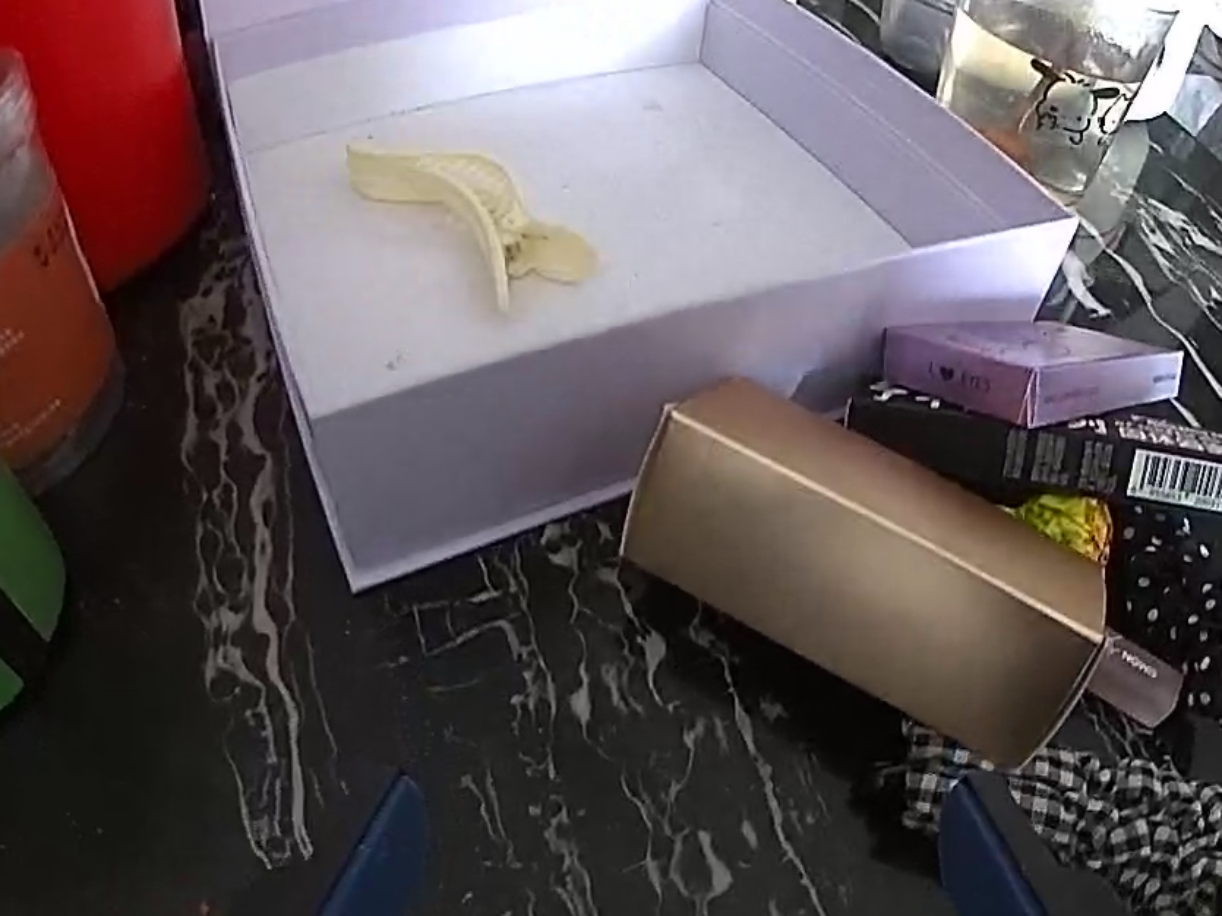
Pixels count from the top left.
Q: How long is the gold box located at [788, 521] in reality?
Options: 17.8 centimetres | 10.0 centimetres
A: 10.0 centimetres
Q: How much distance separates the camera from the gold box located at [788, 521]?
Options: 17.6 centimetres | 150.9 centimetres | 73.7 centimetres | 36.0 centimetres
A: 17.6 centimetres
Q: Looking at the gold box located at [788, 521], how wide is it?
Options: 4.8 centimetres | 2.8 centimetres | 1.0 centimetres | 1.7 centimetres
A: 4.8 centimetres
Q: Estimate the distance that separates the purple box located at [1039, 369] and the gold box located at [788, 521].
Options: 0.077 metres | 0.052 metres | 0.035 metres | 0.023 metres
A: 0.077 metres
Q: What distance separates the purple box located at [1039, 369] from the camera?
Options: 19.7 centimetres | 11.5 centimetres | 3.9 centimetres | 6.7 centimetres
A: 19.7 centimetres
